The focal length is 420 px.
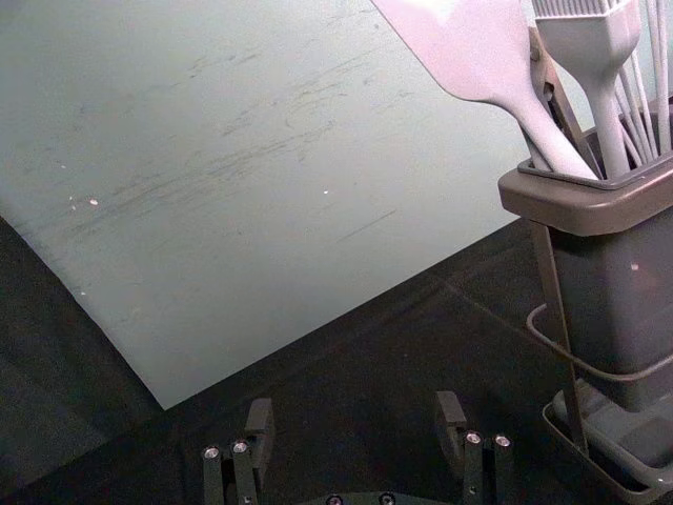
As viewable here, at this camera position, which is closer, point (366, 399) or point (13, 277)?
point (366, 399)

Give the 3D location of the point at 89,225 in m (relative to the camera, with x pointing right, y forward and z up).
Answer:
(-0.371, 0.614, 0.031)

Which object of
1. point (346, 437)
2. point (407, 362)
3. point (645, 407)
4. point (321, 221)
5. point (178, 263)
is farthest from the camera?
point (321, 221)

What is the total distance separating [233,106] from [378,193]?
285mm

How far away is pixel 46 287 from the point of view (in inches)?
22.93

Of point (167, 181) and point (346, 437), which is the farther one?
point (167, 181)

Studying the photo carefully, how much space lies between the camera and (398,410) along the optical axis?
371mm

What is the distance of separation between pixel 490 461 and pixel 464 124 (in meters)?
0.707

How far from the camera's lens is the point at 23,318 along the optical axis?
0.559 m

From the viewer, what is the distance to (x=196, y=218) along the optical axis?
0.659 meters

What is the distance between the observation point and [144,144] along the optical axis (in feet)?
1.979

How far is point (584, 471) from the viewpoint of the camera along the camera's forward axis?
11.54 inches

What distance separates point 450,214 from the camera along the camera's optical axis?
0.813m

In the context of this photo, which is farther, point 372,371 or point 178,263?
point 178,263

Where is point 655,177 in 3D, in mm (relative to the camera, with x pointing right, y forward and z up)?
(125, 162, 27)

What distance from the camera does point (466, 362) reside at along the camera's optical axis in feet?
1.270

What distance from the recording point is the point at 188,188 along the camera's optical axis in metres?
0.642

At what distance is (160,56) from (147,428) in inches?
19.02

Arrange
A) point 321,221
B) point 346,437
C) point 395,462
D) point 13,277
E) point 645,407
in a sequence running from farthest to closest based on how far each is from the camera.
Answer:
point 321,221, point 13,277, point 346,437, point 395,462, point 645,407

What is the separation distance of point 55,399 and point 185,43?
540 millimetres

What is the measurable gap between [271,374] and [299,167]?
1.165 ft

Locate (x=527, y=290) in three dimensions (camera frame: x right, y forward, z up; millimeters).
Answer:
(199, 434, -47)

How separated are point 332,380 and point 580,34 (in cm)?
36.0
